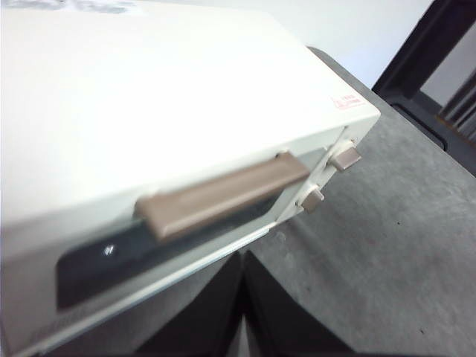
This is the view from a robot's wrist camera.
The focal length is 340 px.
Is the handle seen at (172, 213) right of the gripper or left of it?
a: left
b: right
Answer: a
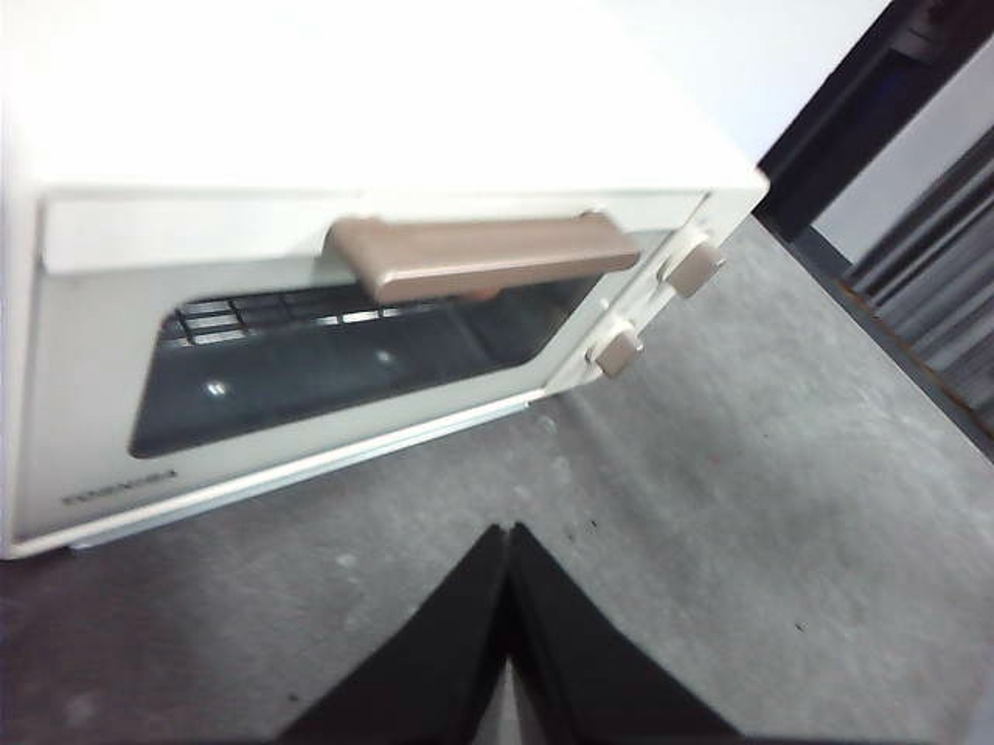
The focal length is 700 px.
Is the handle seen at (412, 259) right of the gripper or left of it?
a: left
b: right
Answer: a
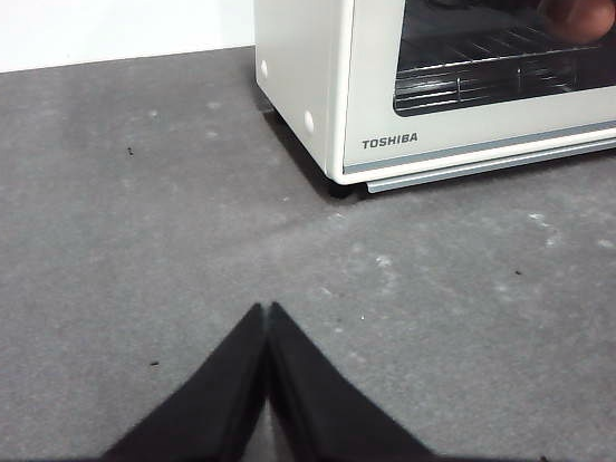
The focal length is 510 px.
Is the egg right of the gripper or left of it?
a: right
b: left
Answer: a
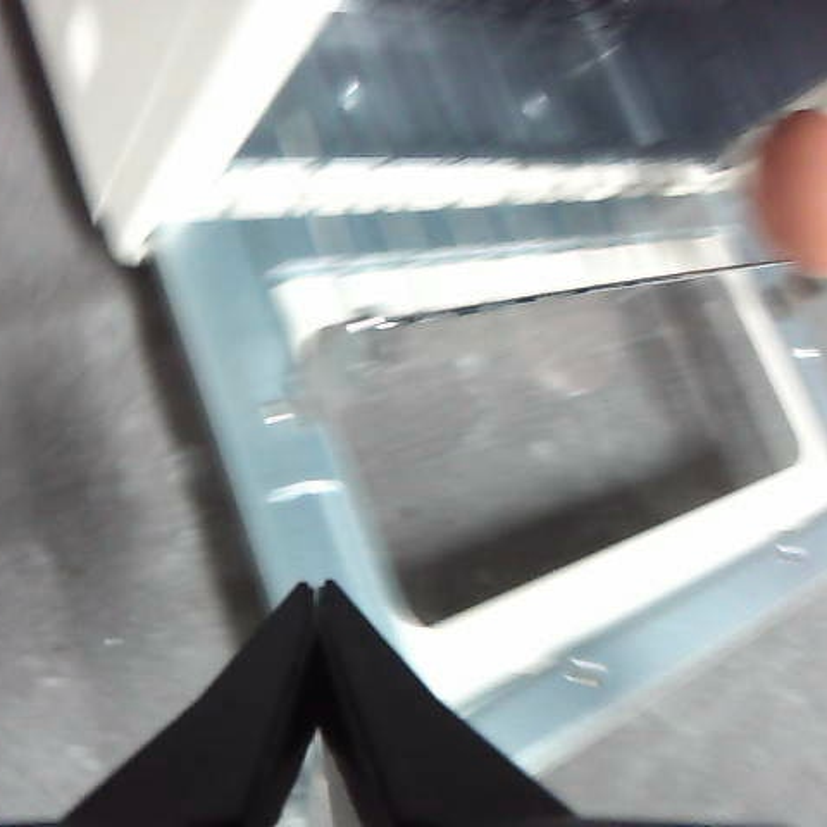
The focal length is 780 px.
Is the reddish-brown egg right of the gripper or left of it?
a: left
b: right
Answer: b
